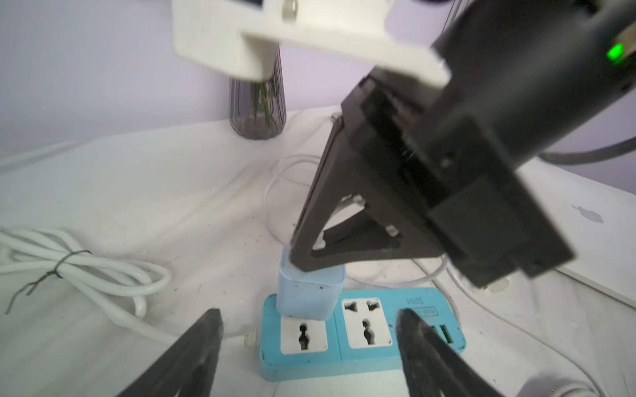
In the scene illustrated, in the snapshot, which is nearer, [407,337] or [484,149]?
[484,149]

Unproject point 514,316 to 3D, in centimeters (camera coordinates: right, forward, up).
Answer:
(20.7, 22.9, -11.6)

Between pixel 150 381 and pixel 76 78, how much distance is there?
45.6 centimetres

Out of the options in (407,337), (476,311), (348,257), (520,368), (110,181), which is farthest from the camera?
(110,181)

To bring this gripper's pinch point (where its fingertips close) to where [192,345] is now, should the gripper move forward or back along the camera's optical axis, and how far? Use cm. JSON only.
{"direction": "back", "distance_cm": 2.2}

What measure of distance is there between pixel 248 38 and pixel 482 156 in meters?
0.080

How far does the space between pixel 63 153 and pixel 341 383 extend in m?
0.467

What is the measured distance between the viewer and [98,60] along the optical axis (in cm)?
32.7

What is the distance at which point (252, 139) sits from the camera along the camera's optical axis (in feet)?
1.363

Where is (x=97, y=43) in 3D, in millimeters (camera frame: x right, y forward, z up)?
(-310, 317, 206)

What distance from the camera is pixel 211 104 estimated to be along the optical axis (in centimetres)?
43.3

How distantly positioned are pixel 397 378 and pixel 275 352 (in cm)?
10.2

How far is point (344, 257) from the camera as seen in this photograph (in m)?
0.123

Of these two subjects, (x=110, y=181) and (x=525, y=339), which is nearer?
(x=525, y=339)

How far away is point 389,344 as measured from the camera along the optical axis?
168 millimetres

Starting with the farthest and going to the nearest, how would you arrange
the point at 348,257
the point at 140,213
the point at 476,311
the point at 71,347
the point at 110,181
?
1. the point at 110,181
2. the point at 140,213
3. the point at 476,311
4. the point at 71,347
5. the point at 348,257

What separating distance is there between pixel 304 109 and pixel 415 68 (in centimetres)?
51.5

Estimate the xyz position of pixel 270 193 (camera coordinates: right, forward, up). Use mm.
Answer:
(-63, 318, 4)

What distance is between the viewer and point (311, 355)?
0.510 feet

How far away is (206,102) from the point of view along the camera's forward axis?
427 millimetres

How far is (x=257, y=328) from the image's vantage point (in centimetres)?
19.1

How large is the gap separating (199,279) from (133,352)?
0.065 m

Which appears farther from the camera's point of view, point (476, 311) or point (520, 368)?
point (476, 311)

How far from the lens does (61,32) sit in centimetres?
29.6

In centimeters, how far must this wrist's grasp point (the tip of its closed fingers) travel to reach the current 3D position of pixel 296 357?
8.0

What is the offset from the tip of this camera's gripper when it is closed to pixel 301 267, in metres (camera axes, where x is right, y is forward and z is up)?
(-0.007, 0.033, 0.012)

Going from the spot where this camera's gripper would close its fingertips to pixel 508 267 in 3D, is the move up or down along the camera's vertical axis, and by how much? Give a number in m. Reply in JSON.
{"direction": "up", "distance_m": 0.026}
